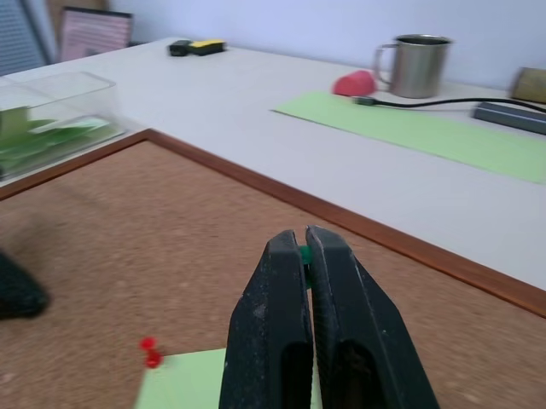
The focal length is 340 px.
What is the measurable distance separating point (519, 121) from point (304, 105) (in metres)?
0.240

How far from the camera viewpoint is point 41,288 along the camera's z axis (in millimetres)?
178

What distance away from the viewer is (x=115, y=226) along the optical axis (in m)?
0.227

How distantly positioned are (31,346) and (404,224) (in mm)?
225

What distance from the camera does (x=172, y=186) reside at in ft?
0.871

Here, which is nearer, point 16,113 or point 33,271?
point 33,271

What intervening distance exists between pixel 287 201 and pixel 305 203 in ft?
0.045

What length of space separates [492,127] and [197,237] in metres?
0.355

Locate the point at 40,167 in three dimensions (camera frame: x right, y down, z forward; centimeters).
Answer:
(-21.0, -3.4, 30.7)

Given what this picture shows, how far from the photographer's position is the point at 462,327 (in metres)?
0.162

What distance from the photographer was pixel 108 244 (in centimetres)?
21.3

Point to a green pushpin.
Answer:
(304,253)

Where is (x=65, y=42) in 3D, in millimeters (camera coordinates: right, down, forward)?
(-574, -460, 939)

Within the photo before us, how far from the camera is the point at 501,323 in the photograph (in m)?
0.163

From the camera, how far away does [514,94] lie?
1.440 ft

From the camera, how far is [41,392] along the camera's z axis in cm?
14.1

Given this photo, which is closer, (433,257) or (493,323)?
(493,323)

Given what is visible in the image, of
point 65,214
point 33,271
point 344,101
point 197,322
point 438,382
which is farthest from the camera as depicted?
point 344,101
